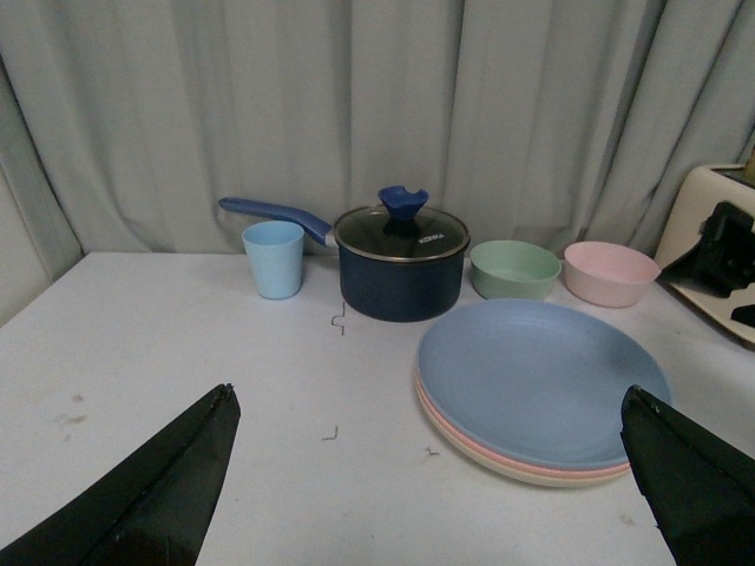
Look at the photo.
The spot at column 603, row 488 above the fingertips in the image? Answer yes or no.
No.

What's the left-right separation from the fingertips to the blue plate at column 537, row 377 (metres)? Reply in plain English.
The sideways correction needed to align the end effector with the blue plate at column 537, row 377 is 0.153m to the right.

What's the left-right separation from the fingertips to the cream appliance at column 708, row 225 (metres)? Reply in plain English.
The sideways correction needed to align the end effector with the cream appliance at column 708, row 225 is 0.262m to the right.

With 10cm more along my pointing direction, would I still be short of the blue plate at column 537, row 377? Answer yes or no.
yes

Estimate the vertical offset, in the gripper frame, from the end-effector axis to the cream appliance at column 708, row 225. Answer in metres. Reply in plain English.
The gripper's vertical error to the cream appliance at column 708, row 225, expressed in its own frame, is 0.076m down.

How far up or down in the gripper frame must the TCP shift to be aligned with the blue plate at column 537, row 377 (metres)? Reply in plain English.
The TCP, moving up or down in gripper coordinates to center on the blue plate at column 537, row 377, needs to go 0.244m down.

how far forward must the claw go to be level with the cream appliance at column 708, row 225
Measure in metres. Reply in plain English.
Projected onto the approach axis, the distance from the fingertips to the cream appliance at column 708, row 225 comes to 0.279m.

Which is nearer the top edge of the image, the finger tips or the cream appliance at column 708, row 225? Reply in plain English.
The cream appliance at column 708, row 225 is nearer the top of the image than the finger tips.

